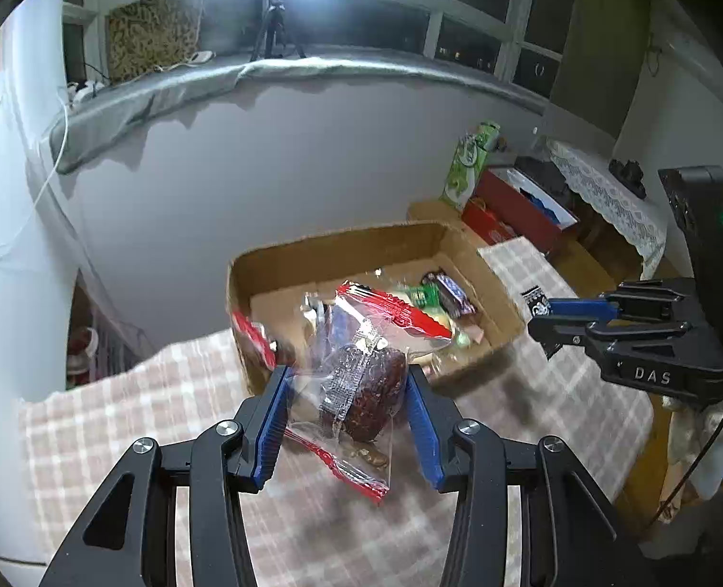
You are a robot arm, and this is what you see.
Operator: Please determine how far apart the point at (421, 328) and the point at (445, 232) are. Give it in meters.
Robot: About 0.248 meters
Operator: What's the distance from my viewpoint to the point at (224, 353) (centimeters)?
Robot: About 26.3 centimeters
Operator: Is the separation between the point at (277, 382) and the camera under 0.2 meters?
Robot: Yes
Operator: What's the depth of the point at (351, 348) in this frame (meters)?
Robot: About 0.118 meters
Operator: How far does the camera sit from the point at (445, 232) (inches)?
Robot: About 13.6 inches
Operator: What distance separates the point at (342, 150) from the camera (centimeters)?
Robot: About 64.5 centimeters
